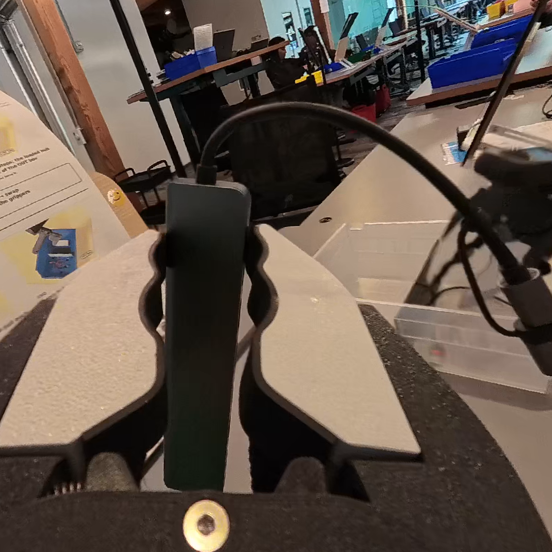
Say which is more distant from the camera: point (173, 393) or point (290, 454).

point (173, 393)

Quick check: how far is point (540, 194) from point (420, 405)? Report lengths in centimeters. Digits only.

43.8

Point (540, 194): less than 20 cm from camera?

No

Find the real distance, not the image one, between point (290, 454) and point (169, 464). Report lengths in centimeters. Digits only.

9.9

Can you measure point (212, 409) to point (112, 145)? Report lengths in centimeters. Digits only.

323.4

What's the camera's distance to point (169, 464)? Report lengths in centimeters. Digits only.

15.0

what is distance of point (212, 409) to the camera
Report lengths in centimeters. Digits only.

14.5

between point (112, 145) and point (420, 405) which is further from camera

point (112, 145)

